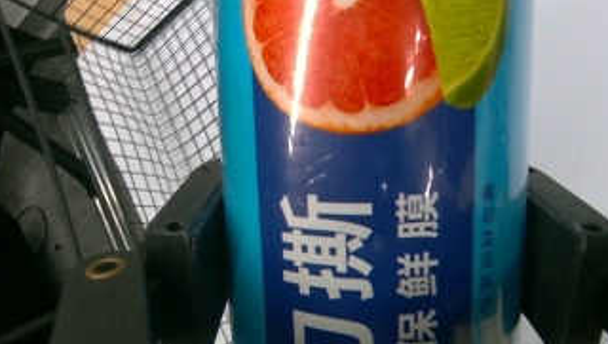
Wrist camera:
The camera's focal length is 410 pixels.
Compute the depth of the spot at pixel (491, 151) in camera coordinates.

It's 6.3 centimeters away.

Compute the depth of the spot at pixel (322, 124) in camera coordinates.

It's 6.2 centimeters away.

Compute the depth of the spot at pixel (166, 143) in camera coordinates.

It's 35.0 centimeters away.

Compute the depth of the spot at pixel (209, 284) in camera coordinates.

It's 7.7 centimeters away.

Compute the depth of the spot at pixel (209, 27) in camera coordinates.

It's 33.7 centimeters away.

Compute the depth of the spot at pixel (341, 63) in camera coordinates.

It's 6.0 centimeters away.

